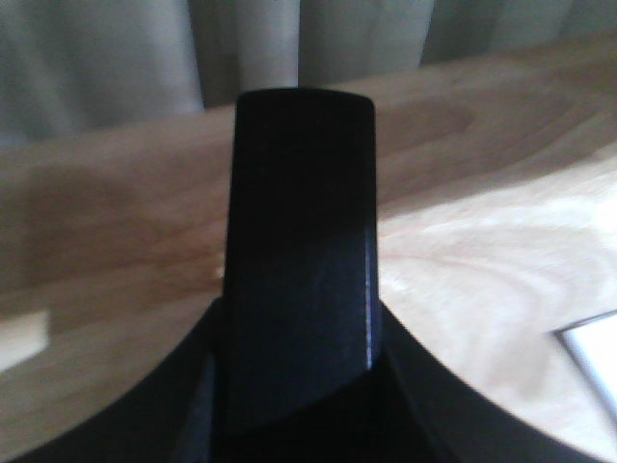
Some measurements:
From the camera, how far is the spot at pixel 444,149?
262 millimetres.
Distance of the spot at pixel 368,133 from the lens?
I'd say 109 millimetres.
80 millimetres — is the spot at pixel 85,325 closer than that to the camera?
No
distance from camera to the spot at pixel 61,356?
It's roughly 187 millimetres from the lens.
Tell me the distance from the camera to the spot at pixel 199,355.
92 millimetres.
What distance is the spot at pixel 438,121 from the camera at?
278 millimetres or so.
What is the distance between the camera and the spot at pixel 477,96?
292 millimetres from the camera.
